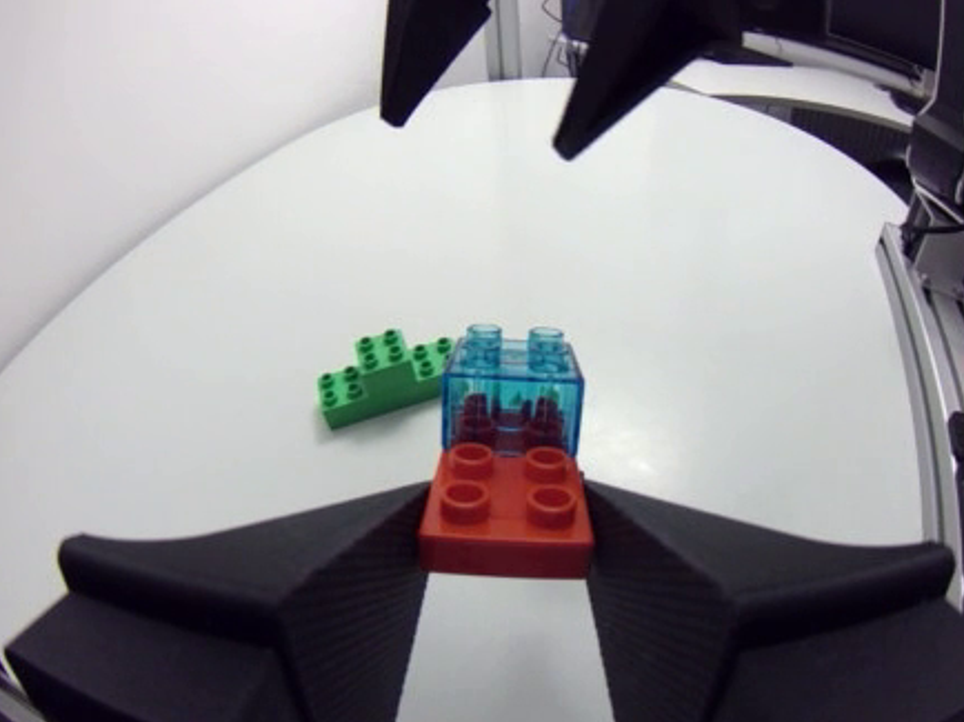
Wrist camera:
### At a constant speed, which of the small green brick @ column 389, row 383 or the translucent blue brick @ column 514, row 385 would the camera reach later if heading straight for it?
the small green brick

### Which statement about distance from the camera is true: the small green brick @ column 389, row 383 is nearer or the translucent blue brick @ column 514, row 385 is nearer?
the translucent blue brick is nearer

